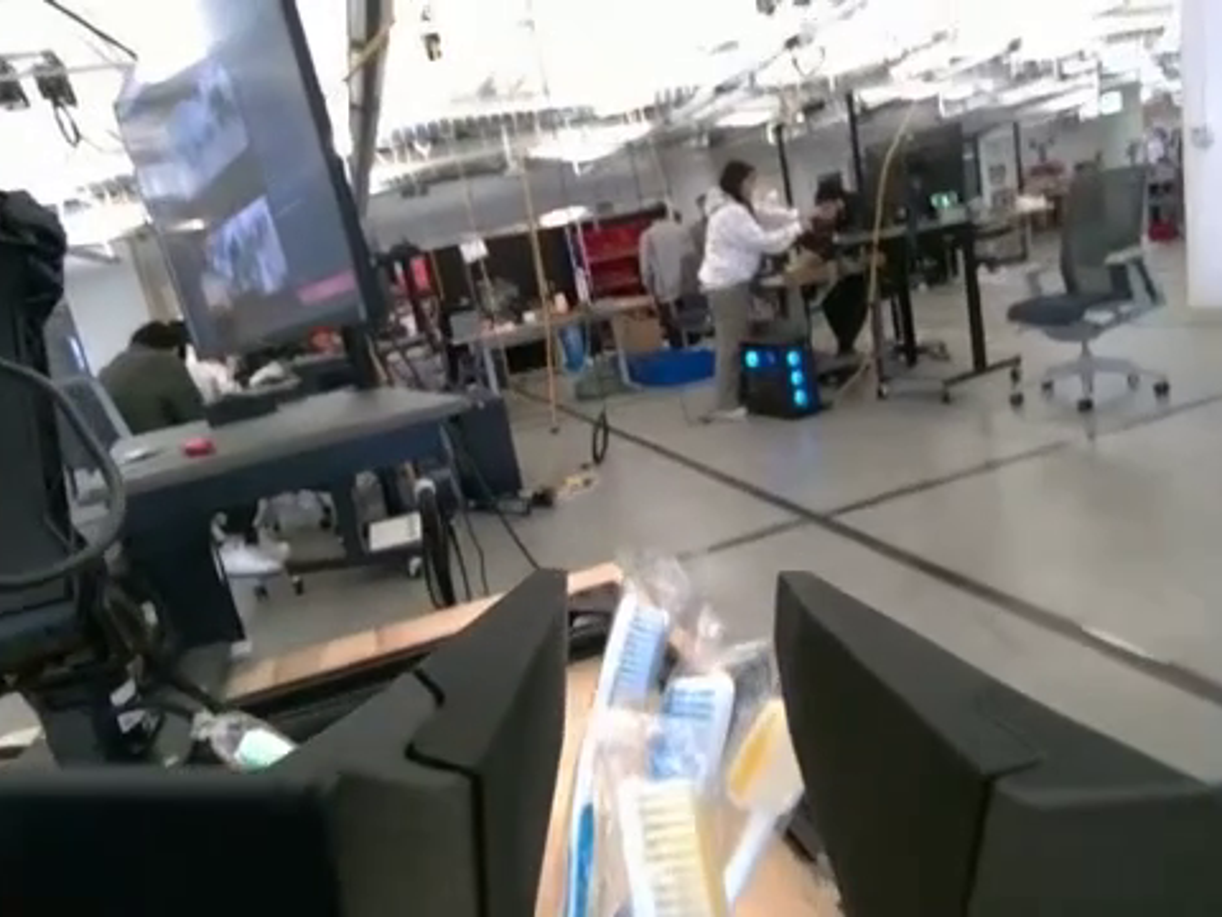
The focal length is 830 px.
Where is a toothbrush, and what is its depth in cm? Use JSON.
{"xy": [670, 854], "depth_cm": 15.7}
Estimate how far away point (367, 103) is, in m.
4.039
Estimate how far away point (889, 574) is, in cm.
264.8
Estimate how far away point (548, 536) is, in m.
3.649
